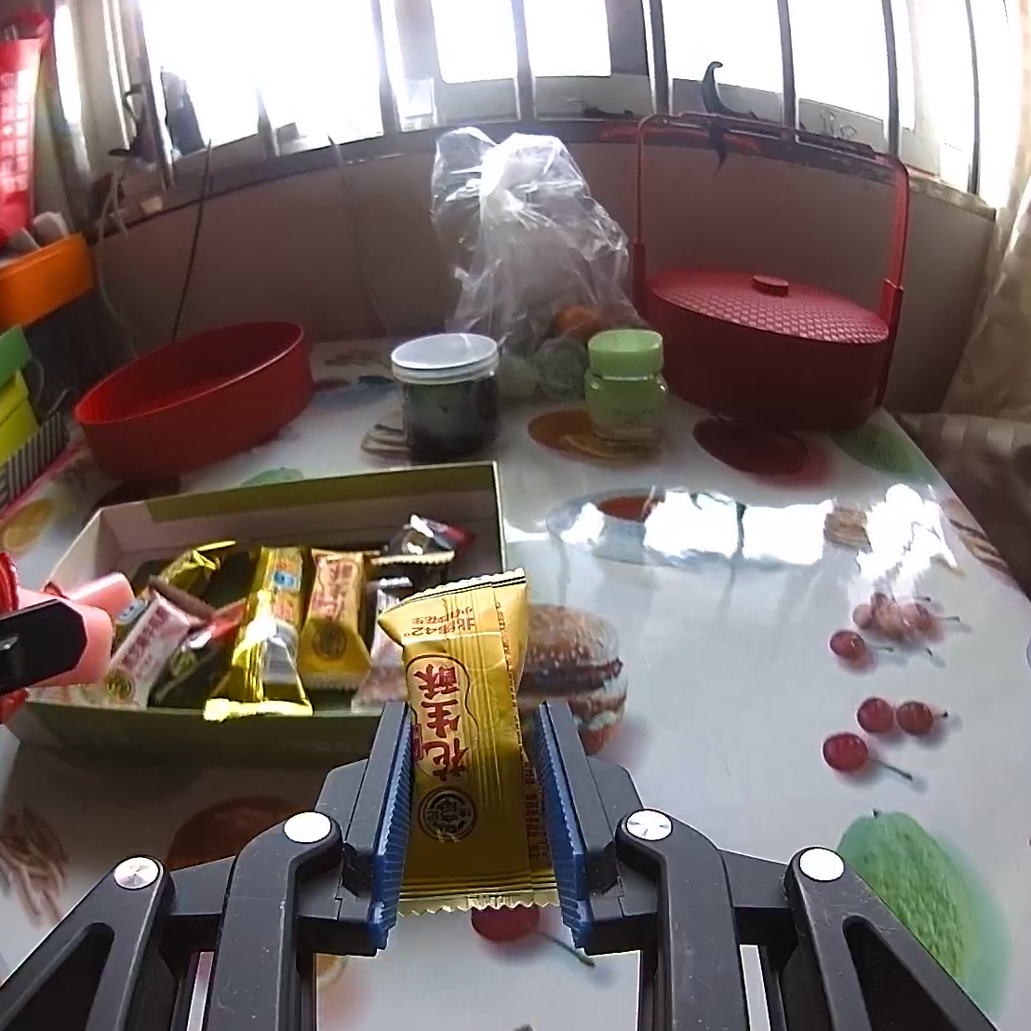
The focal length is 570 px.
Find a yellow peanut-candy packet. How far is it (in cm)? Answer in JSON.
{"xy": [479, 848], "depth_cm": 10.5}
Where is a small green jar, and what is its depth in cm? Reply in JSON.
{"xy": [623, 386], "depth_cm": 34.0}
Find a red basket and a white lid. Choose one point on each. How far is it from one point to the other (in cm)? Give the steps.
Red basket: pixel (194, 403), depth: about 36.0 cm
White lid: pixel (437, 356), depth: about 34.7 cm
Gap in the image plane: about 17.5 cm
Depth gap = 36.0 - 34.7 = 1.3 cm
Distance = sqrt(gap in the image plane^2 + depth gap^2) = sqrt(17.5^2 + 1.3^2) = 17.5 cm
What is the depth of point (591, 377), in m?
0.35
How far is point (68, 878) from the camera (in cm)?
16.3
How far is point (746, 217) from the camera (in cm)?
45.7
